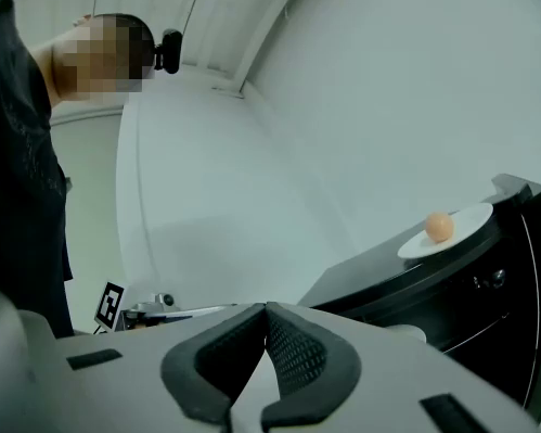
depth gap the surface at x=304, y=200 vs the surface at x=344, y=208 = 15.1 cm
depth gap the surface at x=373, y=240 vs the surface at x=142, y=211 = 22.5 cm
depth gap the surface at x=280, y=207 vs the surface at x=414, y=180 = 31.0 cm
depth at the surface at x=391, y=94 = 54.6 cm
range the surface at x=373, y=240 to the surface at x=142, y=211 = 104.8 cm
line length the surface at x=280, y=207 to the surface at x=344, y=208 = 35.3 cm
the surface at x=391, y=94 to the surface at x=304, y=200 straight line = 73.1 cm
